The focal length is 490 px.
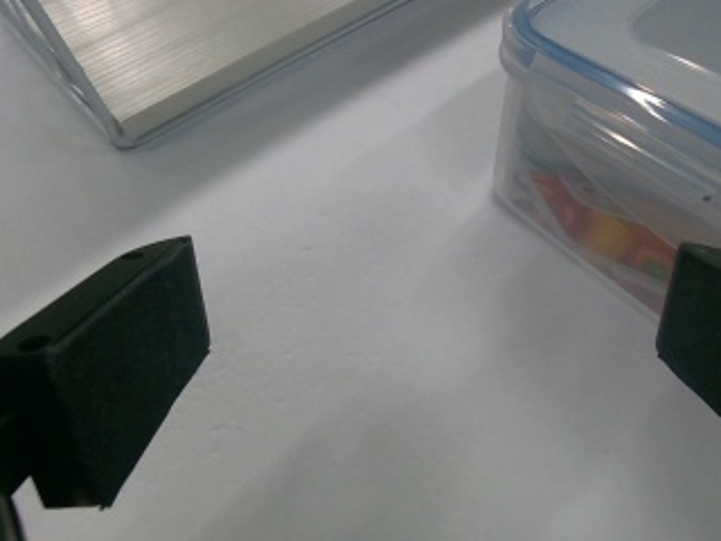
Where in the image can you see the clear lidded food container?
(697, 136)

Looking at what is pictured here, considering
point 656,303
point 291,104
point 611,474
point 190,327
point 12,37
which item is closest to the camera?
point 190,327

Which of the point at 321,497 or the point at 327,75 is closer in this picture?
the point at 321,497

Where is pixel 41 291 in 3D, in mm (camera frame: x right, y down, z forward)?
(-108, 7, 175)

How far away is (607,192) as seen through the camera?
0.140m

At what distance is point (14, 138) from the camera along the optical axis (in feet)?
0.731

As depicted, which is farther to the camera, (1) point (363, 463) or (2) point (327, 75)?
(2) point (327, 75)

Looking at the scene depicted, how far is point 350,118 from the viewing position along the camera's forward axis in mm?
210

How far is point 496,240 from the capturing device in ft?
0.548

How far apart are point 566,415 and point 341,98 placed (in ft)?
0.523

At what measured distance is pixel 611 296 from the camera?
15.1 centimetres

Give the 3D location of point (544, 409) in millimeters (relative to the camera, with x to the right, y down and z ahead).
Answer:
(52, 39, 133)

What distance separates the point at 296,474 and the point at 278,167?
0.117 meters

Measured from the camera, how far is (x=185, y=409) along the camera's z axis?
0.476ft

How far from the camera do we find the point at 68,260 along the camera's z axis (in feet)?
0.596

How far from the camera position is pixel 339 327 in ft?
0.506

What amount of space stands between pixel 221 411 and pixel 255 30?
0.568ft
